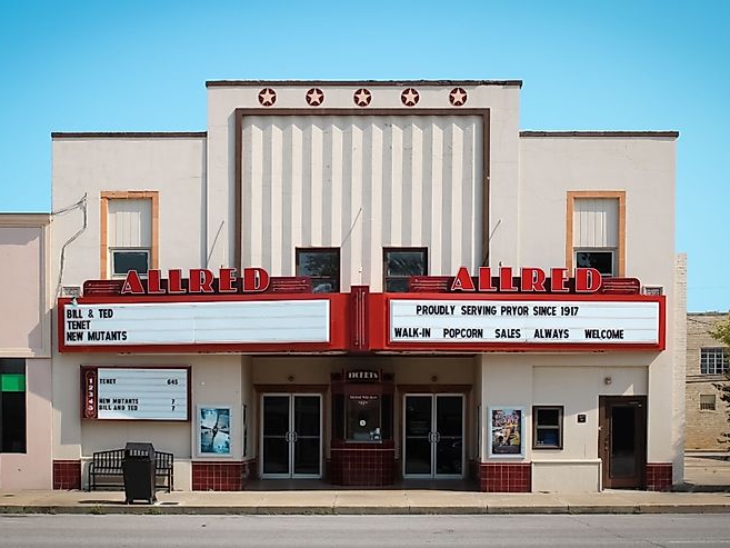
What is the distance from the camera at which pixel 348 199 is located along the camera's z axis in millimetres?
25138

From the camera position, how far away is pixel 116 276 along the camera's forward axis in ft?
83.7

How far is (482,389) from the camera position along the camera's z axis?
80.9 feet

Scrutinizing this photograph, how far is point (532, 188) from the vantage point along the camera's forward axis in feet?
82.2

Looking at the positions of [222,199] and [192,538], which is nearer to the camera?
[192,538]

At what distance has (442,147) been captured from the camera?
990 inches

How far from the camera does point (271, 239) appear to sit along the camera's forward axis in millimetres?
25091

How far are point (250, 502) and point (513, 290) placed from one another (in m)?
7.50

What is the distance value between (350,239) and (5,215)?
8.23 meters

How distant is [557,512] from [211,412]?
823 cm

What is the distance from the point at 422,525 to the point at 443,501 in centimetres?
297

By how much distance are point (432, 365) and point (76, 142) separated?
10.4 meters

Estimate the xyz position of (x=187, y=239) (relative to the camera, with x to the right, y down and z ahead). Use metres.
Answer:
(-4.26, -0.83, 25.18)

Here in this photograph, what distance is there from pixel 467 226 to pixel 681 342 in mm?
5868

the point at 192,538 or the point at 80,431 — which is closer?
the point at 192,538

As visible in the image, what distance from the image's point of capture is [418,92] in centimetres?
2506

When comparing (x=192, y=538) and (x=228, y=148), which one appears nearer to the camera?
(x=192, y=538)

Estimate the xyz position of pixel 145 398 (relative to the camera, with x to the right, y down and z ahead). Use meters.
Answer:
(-5.19, 2.94, 24.79)

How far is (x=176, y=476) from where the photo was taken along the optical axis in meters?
24.6

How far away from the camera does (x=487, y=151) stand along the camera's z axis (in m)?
25.0

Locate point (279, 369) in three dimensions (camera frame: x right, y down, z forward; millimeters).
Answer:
(-2206, 2464, 27123)
